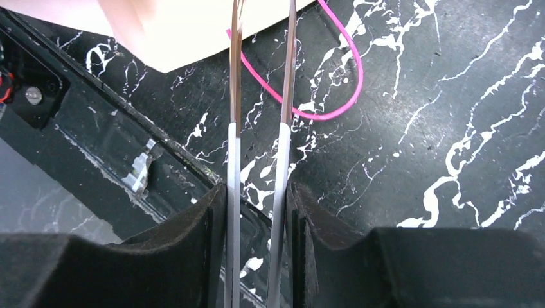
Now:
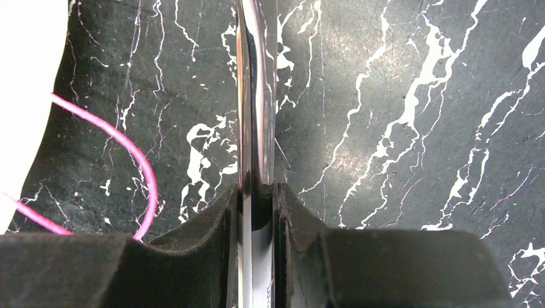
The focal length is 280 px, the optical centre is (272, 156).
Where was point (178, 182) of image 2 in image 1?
[327, 44]
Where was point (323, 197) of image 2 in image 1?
[462, 89]
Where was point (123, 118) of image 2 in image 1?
out of view
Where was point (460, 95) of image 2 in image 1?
out of view
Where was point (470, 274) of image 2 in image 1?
on the gripper
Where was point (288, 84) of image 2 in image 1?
out of view
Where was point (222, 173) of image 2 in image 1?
[372, 43]
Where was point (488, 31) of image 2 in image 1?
out of view
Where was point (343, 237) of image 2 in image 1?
on the gripper
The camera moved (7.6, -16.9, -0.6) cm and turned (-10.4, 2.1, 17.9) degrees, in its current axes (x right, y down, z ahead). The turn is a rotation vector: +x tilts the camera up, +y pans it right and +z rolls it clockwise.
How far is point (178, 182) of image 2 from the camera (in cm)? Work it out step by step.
Same point in image 1: (327, 44)
Lens distortion: small
Corrected for the turn = (327, 44) rotated by (10.4, -2.1, -17.9) degrees = (273, -30)
Parallax in y = -30 - 182 = -212 px
Pixels from centre = -30 - 156 = -186 px
Depth = (focal length * move down - pixels from centre * move ahead) / parallax = (280 * (-16.9) - (-186) * (-0.6)) / (-212) = (-4732 - 111.6) / (-212) = -4843.6 / (-212) = 22.8 cm
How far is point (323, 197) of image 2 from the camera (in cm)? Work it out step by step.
Same point in image 1: (462, 89)
Lens distortion: small
Corrected for the turn = (462, 89) rotated by (10.4, -2.1, -17.9) degrees = (423, -23)
Parallax in y = -23 - 197 = -220 px
Pixels from centre = -23 - 156 = -179 px
Depth = (focal length * move down - pixels from centre * move ahead) / parallax = (280 * (-16.9) - (-179) * (-0.6)) / (-220) = (-4732 - 107.4) / (-220) = -4839.4 / (-220) = 22.0 cm
